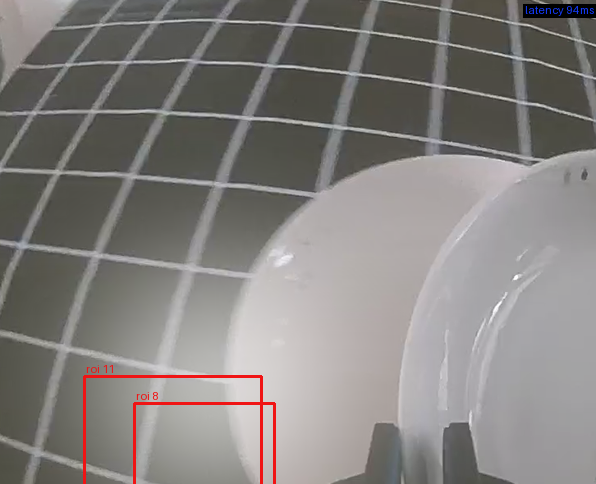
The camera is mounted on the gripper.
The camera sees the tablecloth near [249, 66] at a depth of 12 in.
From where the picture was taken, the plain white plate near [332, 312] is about 7 in away.
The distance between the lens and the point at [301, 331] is 7 in.
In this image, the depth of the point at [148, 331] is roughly 8 in.
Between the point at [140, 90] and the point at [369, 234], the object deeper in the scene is the point at [140, 90].
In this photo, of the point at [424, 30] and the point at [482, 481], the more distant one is the point at [424, 30].
